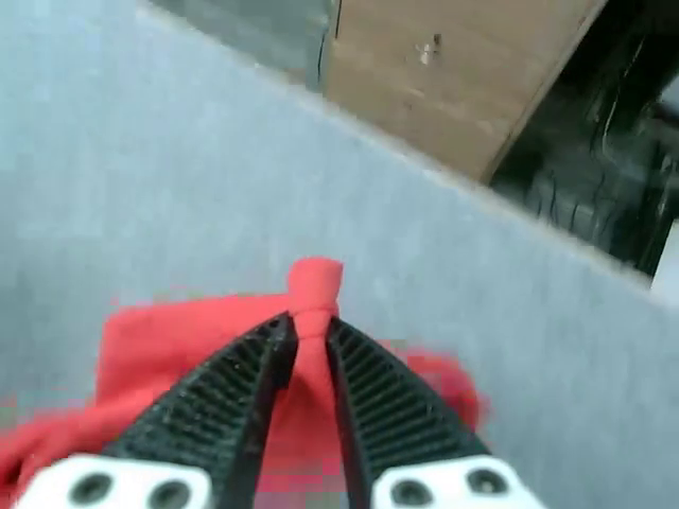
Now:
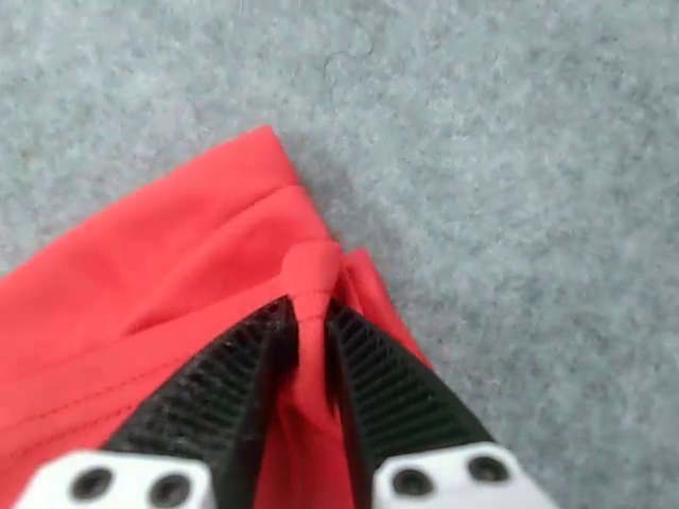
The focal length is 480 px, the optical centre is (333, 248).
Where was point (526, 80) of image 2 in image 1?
[544, 301]
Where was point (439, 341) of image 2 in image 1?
[488, 403]
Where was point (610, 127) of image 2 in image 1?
[578, 332]
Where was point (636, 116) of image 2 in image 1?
[590, 330]
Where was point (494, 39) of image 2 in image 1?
[533, 280]
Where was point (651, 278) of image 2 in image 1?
[586, 403]
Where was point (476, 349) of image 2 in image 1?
[504, 411]
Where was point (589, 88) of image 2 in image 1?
[571, 313]
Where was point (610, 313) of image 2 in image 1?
[565, 413]
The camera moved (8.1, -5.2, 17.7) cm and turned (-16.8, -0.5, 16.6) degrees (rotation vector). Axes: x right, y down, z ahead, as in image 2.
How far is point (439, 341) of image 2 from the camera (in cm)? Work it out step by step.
In image 1: (488, 403)
Lens distortion: small
With the camera's turn undone = (488, 403) rotated by (16.8, 0.5, -16.6) degrees = (504, 210)
Shift in y = 210 − 341 = -131 px
Pixels from centre = 210 − 248 = -38 px
Depth = (focal length × move down − pixels from centre × move ahead) / shift = (480 × (-5.2) − (-38) × 17.7) / (-131) = (-2496 − (-672.6)) / (-131) = -1823.4 / (-131) = 13.9 cm
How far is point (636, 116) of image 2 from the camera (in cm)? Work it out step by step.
In image 1: (590, 330)
Lens distortion: small
With the camera's turn undone = (590, 330) rotated by (16.8, 0.5, -16.6) degrees = (592, 111)
Shift in x = 592 − 636 = -44 px
Pixels from centre = 592 − 333 = 259 px
Depth = (focal length × move right − pixels from centre × move ahead) / shift = (480 × 8.1 − 259 × 17.7) / (-44) = (3888 − 4584.3) / (-44) = -696.3 / (-44) = 15.8 cm
